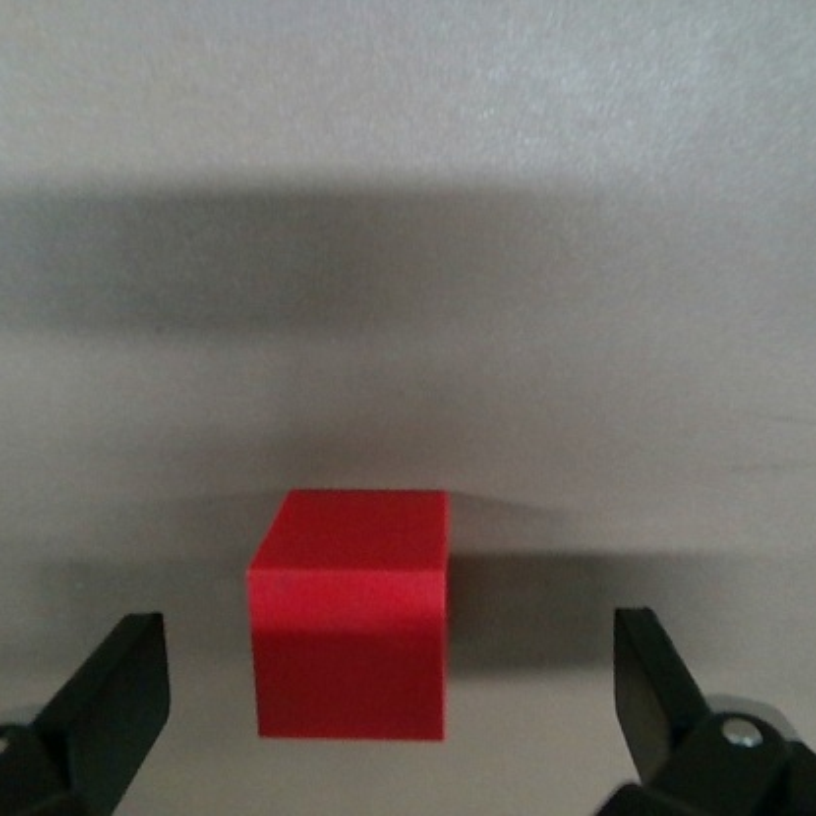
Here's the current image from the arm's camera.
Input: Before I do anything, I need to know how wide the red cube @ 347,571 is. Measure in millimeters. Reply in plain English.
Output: The width across the red cube @ 347,571 works out to 34 mm.
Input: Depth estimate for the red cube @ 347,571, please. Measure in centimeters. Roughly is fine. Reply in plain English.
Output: Measured from the camera, the red cube @ 347,571 is 13 cm away.
